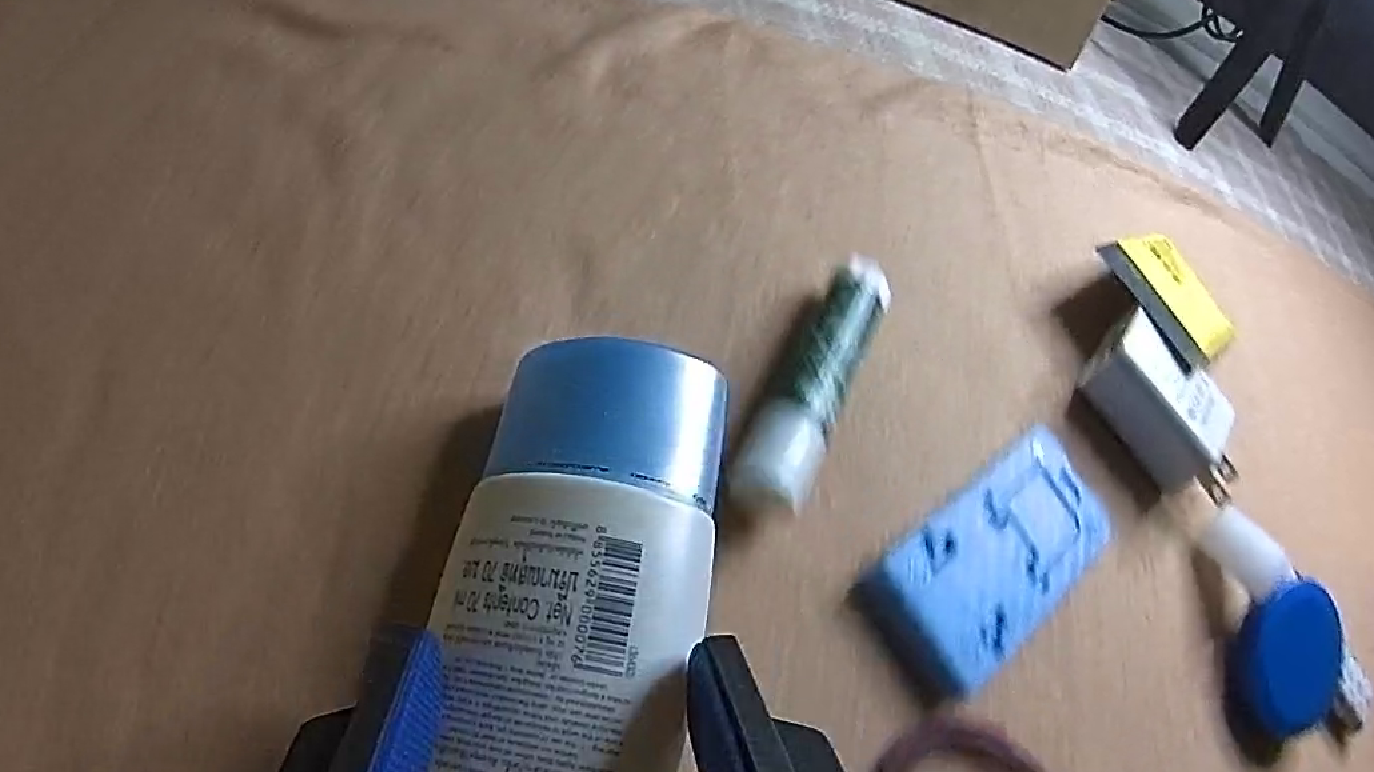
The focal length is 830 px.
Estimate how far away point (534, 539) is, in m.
0.135
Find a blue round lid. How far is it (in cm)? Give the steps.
Pixel: (592, 408)
Opposite edges: (505, 398), (722, 434)
Apparent size = sqrt((722 - 505)^2 + (434 - 398)^2) = 220 px
Physical size: about 4.1 cm
Depth = focal length * physical size / apparent size = 830 * 4.1 / 220 = 15.5 cm
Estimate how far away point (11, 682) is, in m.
0.132
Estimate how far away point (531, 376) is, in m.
0.155
